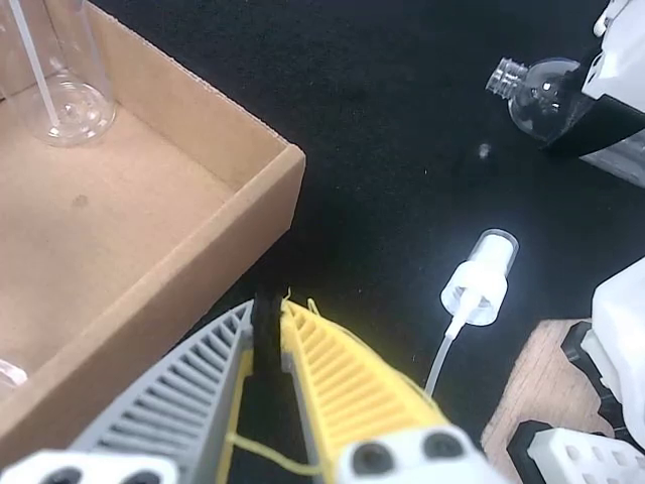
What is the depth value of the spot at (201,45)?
~288 mm
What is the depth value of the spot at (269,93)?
~269 mm
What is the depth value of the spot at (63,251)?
~201 mm
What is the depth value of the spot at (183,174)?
~229 mm
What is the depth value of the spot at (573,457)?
~160 mm
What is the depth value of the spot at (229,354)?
~107 mm
